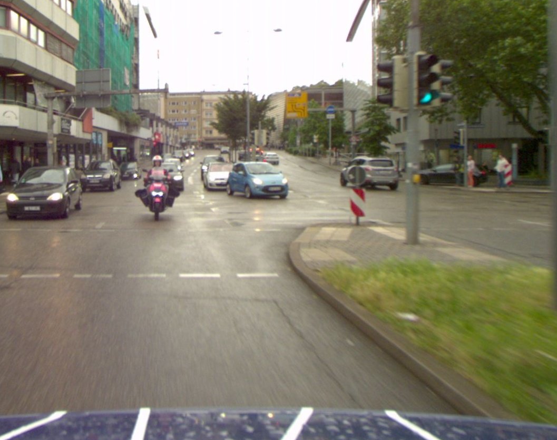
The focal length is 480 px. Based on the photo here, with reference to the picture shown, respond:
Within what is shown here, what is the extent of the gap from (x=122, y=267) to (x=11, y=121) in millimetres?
19503

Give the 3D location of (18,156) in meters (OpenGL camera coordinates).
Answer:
(-16.93, 3.98, -27.84)

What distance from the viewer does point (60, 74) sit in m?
27.9

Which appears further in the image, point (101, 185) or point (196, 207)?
point (101, 185)

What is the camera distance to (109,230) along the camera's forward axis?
10607 mm

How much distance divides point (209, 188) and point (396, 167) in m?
8.91

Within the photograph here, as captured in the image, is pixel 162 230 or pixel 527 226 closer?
pixel 162 230

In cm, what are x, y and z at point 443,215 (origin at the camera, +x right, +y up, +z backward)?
(422, 21, -1517)

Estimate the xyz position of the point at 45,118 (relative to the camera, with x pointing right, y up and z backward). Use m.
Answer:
(-13.91, 5.94, -25.79)

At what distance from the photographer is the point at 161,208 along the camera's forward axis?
12880 mm

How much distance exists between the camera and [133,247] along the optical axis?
875 cm

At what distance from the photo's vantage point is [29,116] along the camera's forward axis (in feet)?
77.3

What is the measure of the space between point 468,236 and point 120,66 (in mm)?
55847

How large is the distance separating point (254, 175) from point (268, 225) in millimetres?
7585

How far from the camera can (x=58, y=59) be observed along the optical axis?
27.4 meters

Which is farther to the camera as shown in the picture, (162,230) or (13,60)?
(13,60)

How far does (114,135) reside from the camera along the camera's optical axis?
60.6 metres

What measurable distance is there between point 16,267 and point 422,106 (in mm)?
6803

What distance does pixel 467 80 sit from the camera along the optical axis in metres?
35.8

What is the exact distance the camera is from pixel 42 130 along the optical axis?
83.5ft

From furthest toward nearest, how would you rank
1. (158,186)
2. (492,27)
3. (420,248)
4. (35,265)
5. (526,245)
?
(492,27), (158,186), (526,245), (420,248), (35,265)

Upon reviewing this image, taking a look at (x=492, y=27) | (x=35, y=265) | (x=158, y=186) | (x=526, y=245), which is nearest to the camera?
(x=35, y=265)

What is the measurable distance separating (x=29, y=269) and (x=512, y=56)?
28.7 meters
